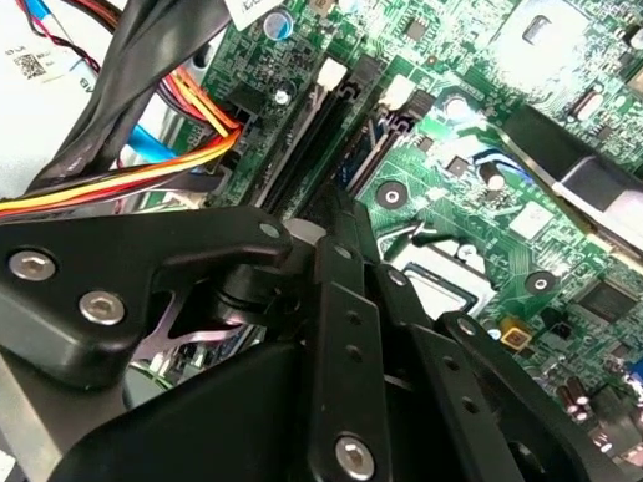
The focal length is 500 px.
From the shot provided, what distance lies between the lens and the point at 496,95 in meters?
0.170

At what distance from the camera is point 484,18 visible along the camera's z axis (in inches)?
6.22

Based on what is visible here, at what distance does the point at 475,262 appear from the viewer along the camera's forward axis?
20.0 cm

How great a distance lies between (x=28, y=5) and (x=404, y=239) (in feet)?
0.467

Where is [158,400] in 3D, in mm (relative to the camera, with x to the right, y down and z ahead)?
(-23, 23, 68)

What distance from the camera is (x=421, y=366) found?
0.095 m

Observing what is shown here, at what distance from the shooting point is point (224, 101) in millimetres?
155

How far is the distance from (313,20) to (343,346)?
0.377ft

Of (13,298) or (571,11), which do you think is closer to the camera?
(13,298)

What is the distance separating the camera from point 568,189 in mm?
114

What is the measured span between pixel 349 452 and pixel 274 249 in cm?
5.8

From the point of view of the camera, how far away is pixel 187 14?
0.098m

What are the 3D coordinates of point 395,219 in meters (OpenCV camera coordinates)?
(0.029, -0.008, 0.195)

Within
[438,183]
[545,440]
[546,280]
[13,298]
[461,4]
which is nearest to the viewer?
[13,298]

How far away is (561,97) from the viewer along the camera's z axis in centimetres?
17.0

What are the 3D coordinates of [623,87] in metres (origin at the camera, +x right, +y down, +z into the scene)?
(0.100, -0.051, 0.168)

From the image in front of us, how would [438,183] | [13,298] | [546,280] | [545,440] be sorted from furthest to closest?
1. [546,280]
2. [438,183]
3. [545,440]
4. [13,298]

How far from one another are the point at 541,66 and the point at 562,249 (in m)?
0.074

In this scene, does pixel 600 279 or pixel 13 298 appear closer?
pixel 13 298

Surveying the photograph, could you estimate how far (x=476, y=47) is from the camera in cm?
16.2

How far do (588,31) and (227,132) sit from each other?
0.118 meters

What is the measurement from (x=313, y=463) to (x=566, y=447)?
0.195ft

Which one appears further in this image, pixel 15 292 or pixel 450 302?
pixel 450 302
